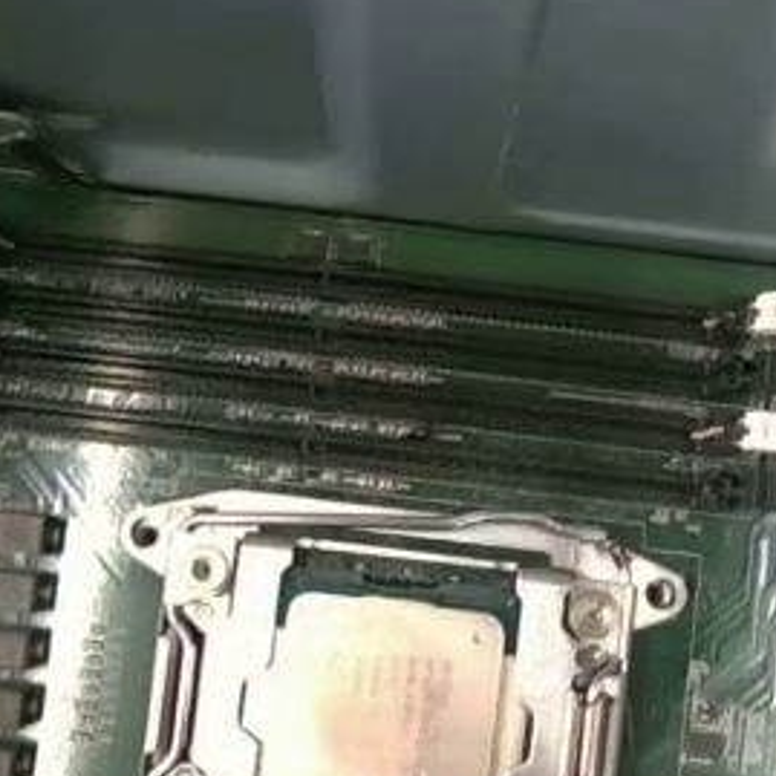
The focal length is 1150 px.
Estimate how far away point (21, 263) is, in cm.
20.8
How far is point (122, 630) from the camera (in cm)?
20.7
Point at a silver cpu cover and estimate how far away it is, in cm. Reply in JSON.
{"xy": [428, 734], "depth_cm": 19.8}
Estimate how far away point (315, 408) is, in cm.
20.8
